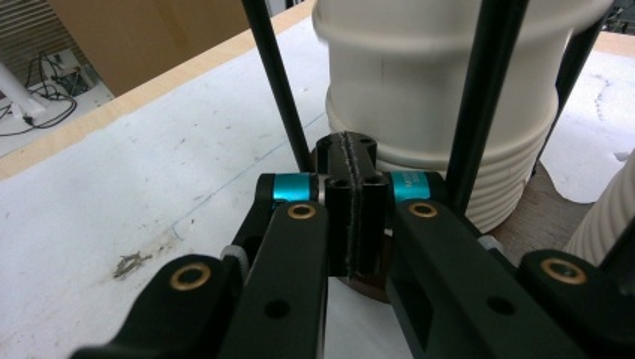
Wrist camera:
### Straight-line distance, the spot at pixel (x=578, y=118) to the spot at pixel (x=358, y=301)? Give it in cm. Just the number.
14.9

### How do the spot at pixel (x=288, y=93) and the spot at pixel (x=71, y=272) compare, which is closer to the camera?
spot at pixel (x=288, y=93)

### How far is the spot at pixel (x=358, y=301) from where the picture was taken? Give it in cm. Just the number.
12.2

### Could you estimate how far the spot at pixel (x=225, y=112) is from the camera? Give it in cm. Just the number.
22.9

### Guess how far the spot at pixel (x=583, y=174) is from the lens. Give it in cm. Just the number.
14.3

